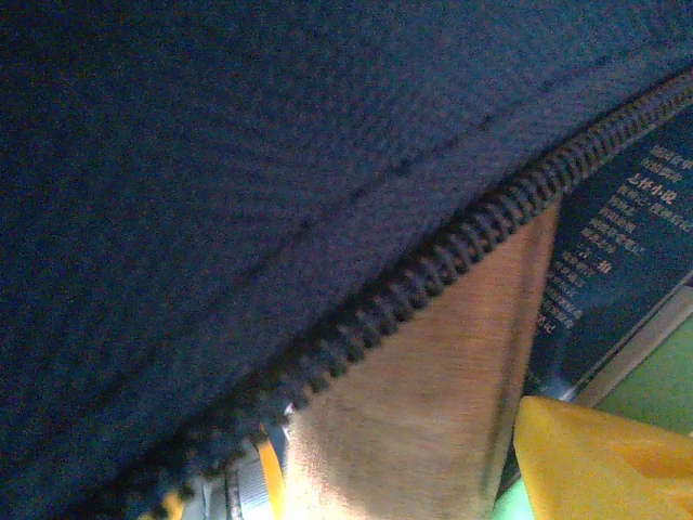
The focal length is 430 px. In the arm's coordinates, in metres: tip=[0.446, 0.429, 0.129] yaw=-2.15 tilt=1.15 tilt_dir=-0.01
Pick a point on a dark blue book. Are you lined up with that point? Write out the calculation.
Dark blue book: pixel (633, 249)
Spot straight below the gripper: (374, 423)
Error right in the picture: about 0.051 m
Error up in the picture: about 0.034 m
Picture right, in the arm's axes = (cos(yaw), sin(yaw)) = (cos(-2.15), sin(-2.15)) = (-0.547, -0.837)
Picture up, in the arm's axes = (-sin(yaw), cos(yaw)) = (0.837, -0.547)
Move = error right * picture right + error up * picture up = 0.051 * (-0.547, -0.837) + 0.034 * (0.837, -0.547) = (0.001, -0.061) m
New position = tip + move = (0.446, 0.429) + (0.001, -0.061) = (0.447, 0.368) m
Distance to move = sqrt(0.001^2 + (-0.061)^2) = 0.061 m
Lined up (within 0.02 m)? 0.061 >= 0.02, so no
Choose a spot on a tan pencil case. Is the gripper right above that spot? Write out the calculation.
Tan pencil case: pixel (433, 368)
Spot straight below the gripper: (374, 423)
Error right in the picture: about 0.015 m
Error up in the picture: about 0.011 m
Picture right, in the arm's axes = (cos(yaw), sin(yaw)) = (cos(-2.15), sin(-2.15)) = (-0.547, -0.837)
Picture up, in the arm's axes = (-sin(yaw), cos(yaw)) = (0.837, -0.547)
Move = error right * picture right + error up * picture up = 0.015 * (-0.547, -0.837) + 0.011 * (0.837, -0.547) = (0.001, -0.019) m
New position = tip + move = (0.446, 0.429) + (0.001, -0.019) = (0.447, 0.410) m
Distance to move = sqrt(0.001^2 + (-0.019)^2) = 0.019 m
Lined up (within 0.02 m)? 0.019 < 0.02, so yes
